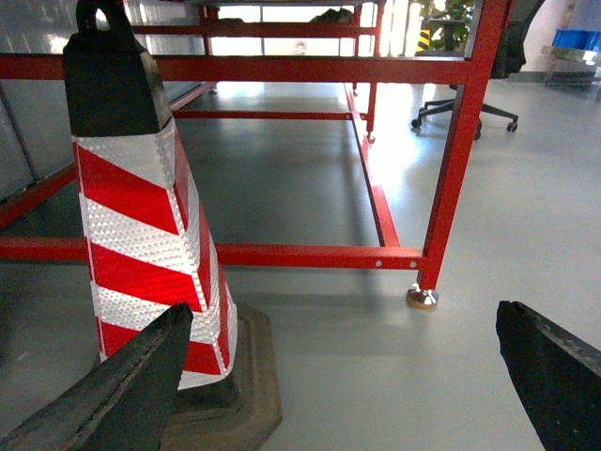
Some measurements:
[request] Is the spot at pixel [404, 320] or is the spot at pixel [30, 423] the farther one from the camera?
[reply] the spot at pixel [404, 320]
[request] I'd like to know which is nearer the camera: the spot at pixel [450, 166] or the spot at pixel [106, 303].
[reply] the spot at pixel [106, 303]
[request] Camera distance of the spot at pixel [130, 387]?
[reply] 2.8 inches
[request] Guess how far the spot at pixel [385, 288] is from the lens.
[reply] 37.9 inches
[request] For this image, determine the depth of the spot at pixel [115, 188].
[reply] 18.1 inches
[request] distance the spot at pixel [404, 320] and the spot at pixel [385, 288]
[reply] 4.5 inches
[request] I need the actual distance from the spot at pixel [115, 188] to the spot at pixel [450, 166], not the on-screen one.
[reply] 22.6 inches
